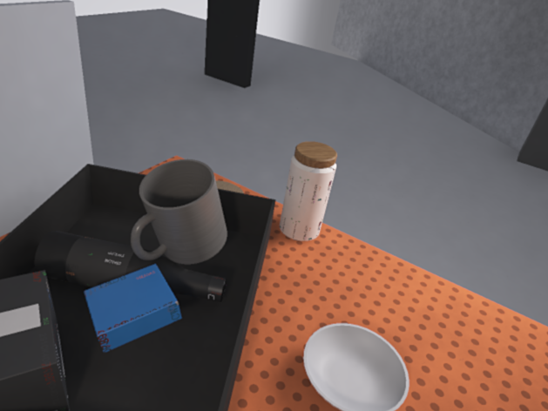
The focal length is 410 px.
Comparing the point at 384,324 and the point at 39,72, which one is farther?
the point at 39,72

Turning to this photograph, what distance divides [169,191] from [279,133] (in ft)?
7.779

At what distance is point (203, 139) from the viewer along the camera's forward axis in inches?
102.60

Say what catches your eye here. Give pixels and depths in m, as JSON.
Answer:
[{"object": "bowl", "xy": [355, 370], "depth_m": 0.477}, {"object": "mug", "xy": [184, 224], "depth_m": 0.460}, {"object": "box", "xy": [19, 349], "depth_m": 0.346}]

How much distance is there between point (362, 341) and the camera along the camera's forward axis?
499 mm

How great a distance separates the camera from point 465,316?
22.87 inches

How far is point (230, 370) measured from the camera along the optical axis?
14.68 inches

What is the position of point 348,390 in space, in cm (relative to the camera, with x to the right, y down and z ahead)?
(8.2, 20.3, 45.4)

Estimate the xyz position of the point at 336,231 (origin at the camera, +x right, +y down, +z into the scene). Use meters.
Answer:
(0.106, 0.044, 0.705)

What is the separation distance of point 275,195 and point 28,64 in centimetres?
147.5

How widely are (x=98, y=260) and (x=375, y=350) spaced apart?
1.138 feet

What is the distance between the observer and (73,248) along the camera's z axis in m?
0.492

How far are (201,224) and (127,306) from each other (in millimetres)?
119

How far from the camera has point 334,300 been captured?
0.569 m

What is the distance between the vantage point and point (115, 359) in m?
0.443

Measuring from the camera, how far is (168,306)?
0.417 meters

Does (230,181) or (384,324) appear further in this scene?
(230,181)
